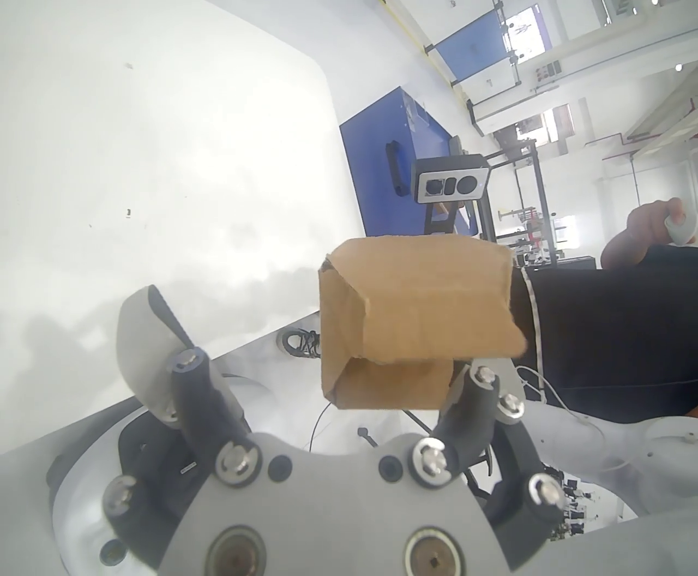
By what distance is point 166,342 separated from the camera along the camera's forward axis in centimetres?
7.6

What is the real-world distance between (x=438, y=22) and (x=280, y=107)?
4.54m

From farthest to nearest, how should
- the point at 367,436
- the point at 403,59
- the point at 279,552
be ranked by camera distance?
1. the point at 403,59
2. the point at 367,436
3. the point at 279,552

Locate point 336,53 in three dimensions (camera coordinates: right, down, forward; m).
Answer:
(-0.018, -1.884, 2.006)

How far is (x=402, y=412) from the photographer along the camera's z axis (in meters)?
2.02

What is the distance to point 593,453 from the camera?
0.31m

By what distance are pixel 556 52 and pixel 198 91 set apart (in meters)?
6.64

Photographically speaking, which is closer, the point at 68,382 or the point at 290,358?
the point at 68,382

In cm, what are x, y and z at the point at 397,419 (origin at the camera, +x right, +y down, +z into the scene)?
(44.6, 99.7, 195.3)

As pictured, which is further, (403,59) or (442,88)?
(442,88)

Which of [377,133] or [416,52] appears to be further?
[416,52]

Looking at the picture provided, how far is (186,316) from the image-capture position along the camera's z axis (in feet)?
1.13

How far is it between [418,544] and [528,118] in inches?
292.69

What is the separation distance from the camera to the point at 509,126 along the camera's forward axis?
215.37 inches

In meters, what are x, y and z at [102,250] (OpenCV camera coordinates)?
(-0.269, -0.042, 0.284)

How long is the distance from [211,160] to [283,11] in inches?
80.72

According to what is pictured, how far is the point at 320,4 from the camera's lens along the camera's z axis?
1941 mm

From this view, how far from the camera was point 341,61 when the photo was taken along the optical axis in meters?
2.03

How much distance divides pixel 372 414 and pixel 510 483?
1868 mm

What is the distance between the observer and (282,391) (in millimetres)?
1214

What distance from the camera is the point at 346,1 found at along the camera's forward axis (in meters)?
2.24

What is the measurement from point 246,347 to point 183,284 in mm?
832

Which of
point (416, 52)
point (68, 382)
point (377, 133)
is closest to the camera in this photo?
point (68, 382)
